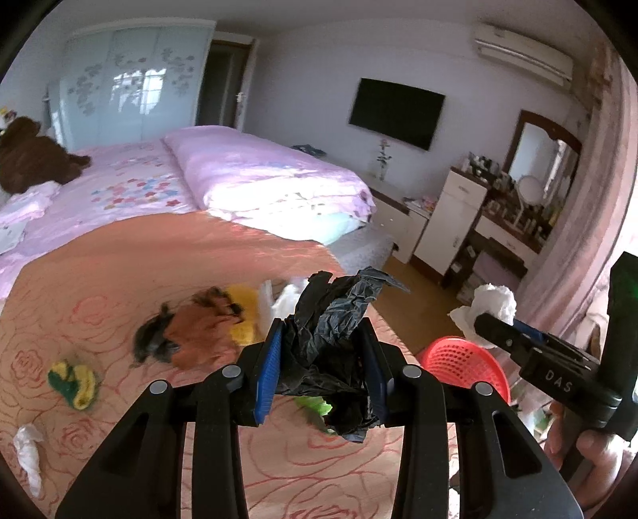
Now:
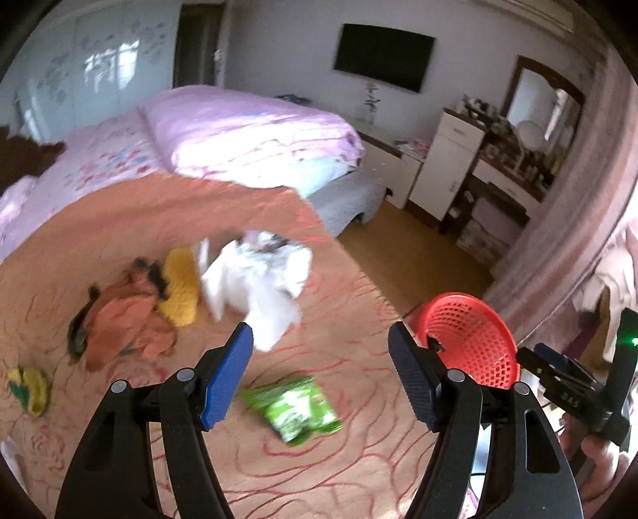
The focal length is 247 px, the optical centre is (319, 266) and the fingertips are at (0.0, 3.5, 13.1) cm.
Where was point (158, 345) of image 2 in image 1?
[227, 357]
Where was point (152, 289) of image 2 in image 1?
[231, 313]
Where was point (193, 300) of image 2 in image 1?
[251, 325]
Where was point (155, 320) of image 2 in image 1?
[226, 338]
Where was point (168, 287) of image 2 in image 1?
[242, 313]
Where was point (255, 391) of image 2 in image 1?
[308, 394]
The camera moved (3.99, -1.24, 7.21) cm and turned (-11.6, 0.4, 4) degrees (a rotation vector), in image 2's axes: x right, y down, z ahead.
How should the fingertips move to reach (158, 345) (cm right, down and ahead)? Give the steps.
Match in image 1: (227, 357)
Lens distortion: too large to triangulate
Depth by eye ≈ 15.1 cm
Right of the camera ≈ -12.2 cm
Down from the camera ≈ 6.0 cm
Offset = (right, down, depth) − fingertips = (-12.2, 6.0, 15.1) − (0.0, 3.5, 13.1) = (-12.2, 2.5, 2.0) cm
Between the fingers? no
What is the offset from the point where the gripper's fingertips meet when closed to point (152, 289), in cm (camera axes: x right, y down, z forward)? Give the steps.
Match in image 1: (231, 313)
Lens distortion: too large to triangulate
Depth by eye ≈ 14.5 cm
Right of the camera ≈ -11.8 cm
Down from the camera ≈ 1.7 cm
Offset = (right, down, depth) − fingertips = (-11.8, 1.7, 14.5) − (0.0, 3.5, 13.1) = (-11.8, -1.8, 1.4) cm
Between the fingers? no
